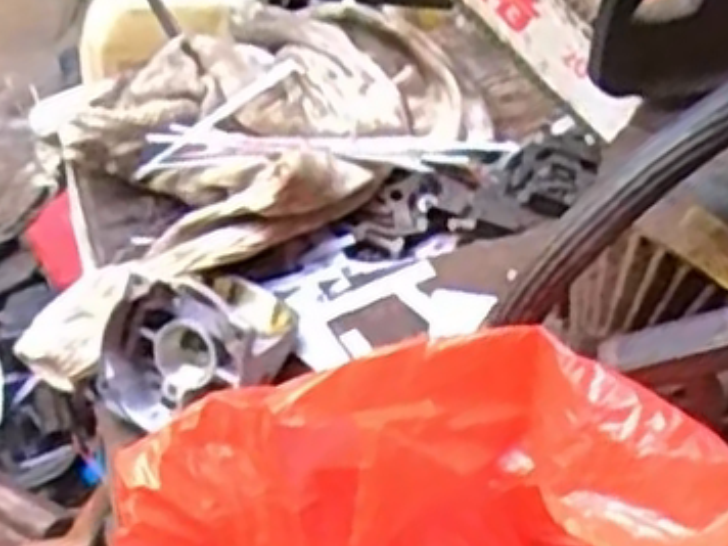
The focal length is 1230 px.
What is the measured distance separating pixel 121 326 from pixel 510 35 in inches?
13.19

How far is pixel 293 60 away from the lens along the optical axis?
80.8cm

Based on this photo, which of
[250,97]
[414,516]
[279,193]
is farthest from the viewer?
[250,97]

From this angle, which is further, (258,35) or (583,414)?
(258,35)

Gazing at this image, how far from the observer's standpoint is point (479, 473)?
556 millimetres

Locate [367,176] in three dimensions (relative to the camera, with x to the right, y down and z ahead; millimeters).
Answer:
(2, -61, 770)

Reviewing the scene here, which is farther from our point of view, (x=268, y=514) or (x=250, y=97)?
(x=250, y=97)

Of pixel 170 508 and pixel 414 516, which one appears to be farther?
pixel 414 516

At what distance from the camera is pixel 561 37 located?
0.782 meters

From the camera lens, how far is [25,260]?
172.0cm

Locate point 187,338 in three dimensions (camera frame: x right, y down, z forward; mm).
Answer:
(-97, 36, 679)

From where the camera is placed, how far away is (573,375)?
1.768 ft

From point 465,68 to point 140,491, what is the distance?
463 mm

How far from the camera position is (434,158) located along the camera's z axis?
0.788 meters

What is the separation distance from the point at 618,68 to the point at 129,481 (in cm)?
29.6

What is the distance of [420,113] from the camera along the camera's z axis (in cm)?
80.7

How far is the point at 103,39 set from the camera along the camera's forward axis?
1663 millimetres

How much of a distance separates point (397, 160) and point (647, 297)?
0.770ft

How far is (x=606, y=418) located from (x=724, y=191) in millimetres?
131

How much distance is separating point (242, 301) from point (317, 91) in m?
0.157

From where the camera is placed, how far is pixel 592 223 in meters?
0.537

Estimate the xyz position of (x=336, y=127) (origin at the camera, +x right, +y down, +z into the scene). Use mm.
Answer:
(-18, -93, 784)

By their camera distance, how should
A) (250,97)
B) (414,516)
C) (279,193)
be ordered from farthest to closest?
(250,97) > (279,193) > (414,516)
